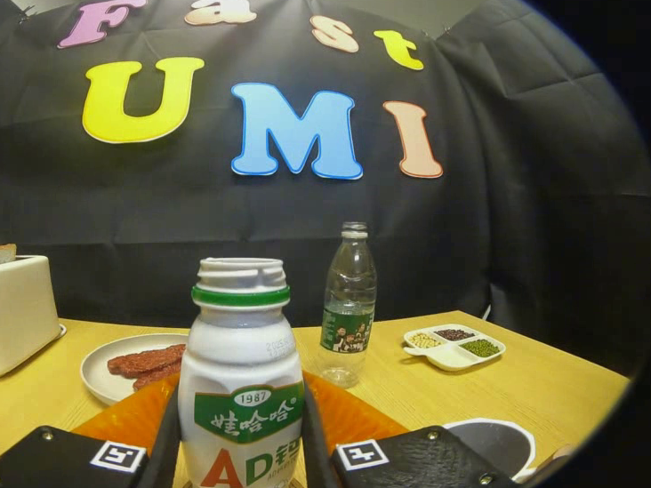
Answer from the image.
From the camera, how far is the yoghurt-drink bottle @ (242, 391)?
0.084 metres

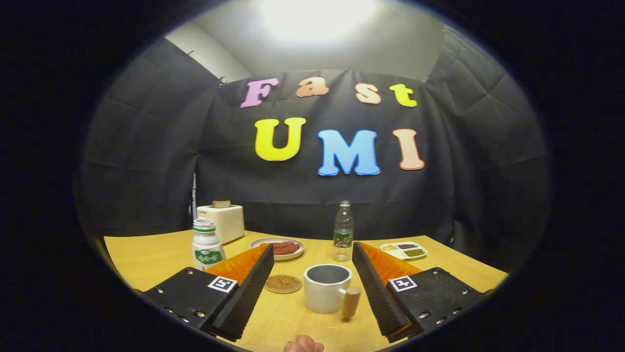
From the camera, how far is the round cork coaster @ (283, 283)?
0.282 metres

